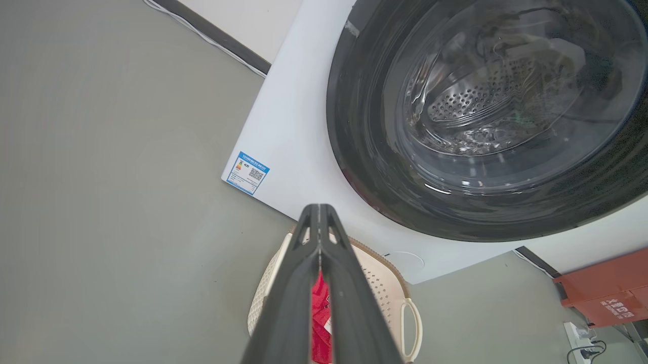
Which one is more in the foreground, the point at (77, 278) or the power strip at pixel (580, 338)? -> the point at (77, 278)
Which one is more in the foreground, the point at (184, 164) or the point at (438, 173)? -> the point at (438, 173)
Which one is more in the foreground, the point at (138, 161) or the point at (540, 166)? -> the point at (540, 166)
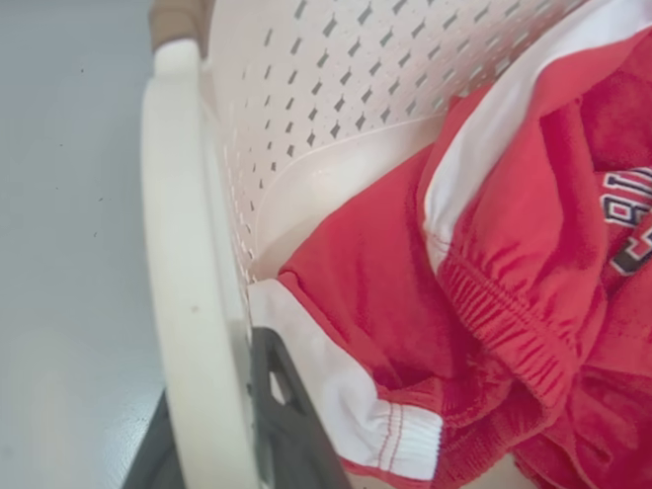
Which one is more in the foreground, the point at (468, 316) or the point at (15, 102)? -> the point at (468, 316)
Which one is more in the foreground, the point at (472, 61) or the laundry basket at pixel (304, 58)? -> the laundry basket at pixel (304, 58)
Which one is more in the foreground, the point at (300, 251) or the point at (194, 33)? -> the point at (194, 33)
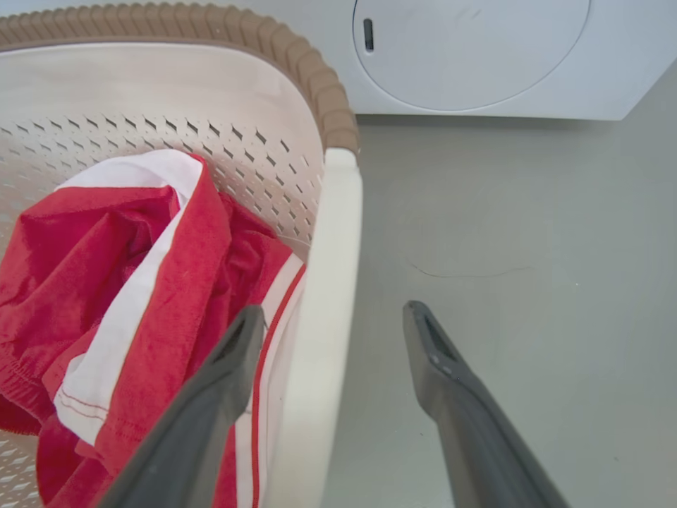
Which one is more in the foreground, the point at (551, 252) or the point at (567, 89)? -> the point at (567, 89)
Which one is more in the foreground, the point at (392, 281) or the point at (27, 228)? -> the point at (27, 228)
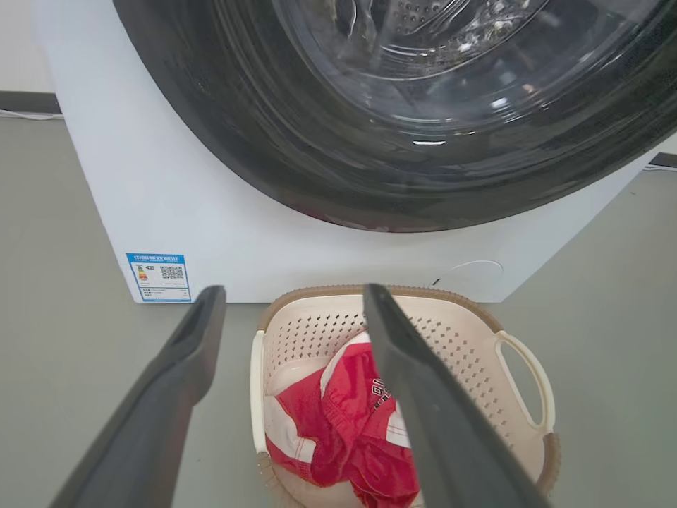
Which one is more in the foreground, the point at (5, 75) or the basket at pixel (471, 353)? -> the basket at pixel (471, 353)
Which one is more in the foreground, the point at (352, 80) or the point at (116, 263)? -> the point at (352, 80)
